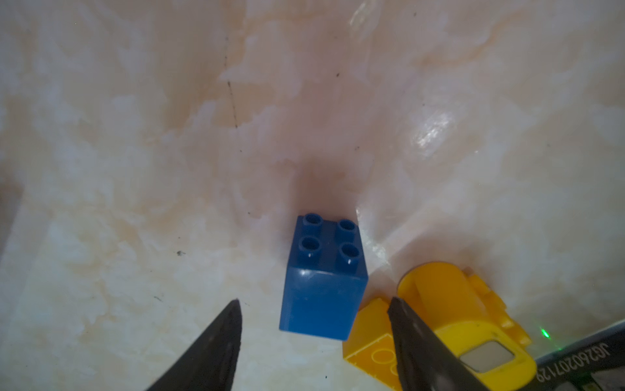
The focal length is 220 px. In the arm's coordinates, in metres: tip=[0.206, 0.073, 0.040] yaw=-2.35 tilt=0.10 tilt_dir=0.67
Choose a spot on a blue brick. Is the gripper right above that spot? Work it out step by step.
Blue brick: pixel (326, 280)
Spot straight below the gripper: (312, 312)
Error right in the picture ~ 0.006 m
Error up in the picture ~ 0.018 m
Picture right, in the arm's axes = (cos(yaw), sin(yaw)) = (cos(-2.35), sin(-2.35)) = (-0.703, -0.711)
Picture up, in the arm's axes = (-sin(yaw), cos(yaw)) = (0.711, -0.703)
Move = error right * picture right + error up * picture up = 0.006 * (-0.703, -0.711) + 0.018 * (0.711, -0.703) = (0.009, -0.017) m
Target = tip + move = (0.206, 0.073) + (0.009, -0.017) = (0.215, 0.056) m
Length of the move = sqrt(0.009**2 + (-0.017)**2) = 0.019 m
Lined up (within 0.02 m)? 0.019 < 0.02, so yes
